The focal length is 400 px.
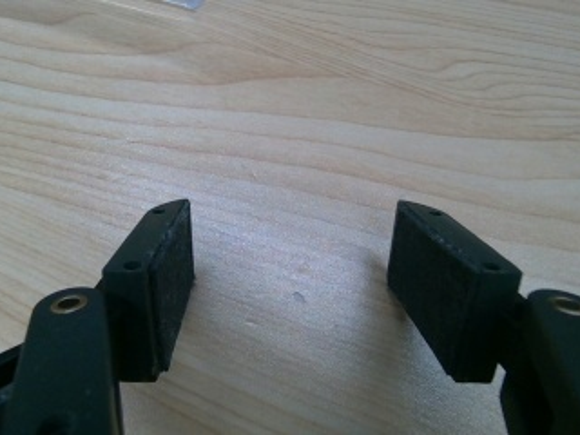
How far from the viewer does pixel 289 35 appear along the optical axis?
0.518ft

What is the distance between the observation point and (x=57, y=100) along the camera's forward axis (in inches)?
5.35

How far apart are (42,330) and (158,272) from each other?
0.77 inches

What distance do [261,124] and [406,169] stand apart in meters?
0.05

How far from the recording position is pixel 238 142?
13.2cm

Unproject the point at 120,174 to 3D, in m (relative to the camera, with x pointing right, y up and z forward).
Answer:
(-0.055, 0.014, 0.123)

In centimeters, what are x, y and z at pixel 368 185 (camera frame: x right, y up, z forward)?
(2.5, 1.0, 12.6)

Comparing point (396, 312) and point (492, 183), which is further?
point (492, 183)

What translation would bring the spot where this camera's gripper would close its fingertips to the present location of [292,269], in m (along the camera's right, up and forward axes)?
(0.000, -0.008, -0.001)

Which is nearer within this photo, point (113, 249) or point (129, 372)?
point (129, 372)

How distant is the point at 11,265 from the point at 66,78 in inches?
2.92

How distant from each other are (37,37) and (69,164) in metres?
0.07

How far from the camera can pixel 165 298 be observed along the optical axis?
0.235 feet

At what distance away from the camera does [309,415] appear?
94mm

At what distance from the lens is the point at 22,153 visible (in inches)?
4.90

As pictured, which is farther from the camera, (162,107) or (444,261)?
(162,107)

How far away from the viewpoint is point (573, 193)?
0.427 ft

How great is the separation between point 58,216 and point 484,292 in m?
0.11

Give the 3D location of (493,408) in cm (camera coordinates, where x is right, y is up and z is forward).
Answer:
(4.9, -4.6, 9.8)

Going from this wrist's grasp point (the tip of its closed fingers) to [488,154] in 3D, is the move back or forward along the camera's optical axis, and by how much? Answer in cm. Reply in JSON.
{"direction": "forward", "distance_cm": 2.3}

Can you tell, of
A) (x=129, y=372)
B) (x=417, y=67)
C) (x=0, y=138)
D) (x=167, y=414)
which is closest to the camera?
(x=129, y=372)

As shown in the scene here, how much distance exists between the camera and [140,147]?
0.13 m

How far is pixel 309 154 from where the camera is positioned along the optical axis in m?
0.13

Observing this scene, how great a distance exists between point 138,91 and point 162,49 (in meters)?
0.02

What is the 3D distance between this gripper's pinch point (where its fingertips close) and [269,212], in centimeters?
1.2

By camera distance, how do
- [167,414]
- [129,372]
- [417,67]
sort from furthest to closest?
[417,67]
[167,414]
[129,372]

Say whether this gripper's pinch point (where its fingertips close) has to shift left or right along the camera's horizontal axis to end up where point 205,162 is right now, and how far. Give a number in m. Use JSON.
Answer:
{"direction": "left", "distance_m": 0.028}
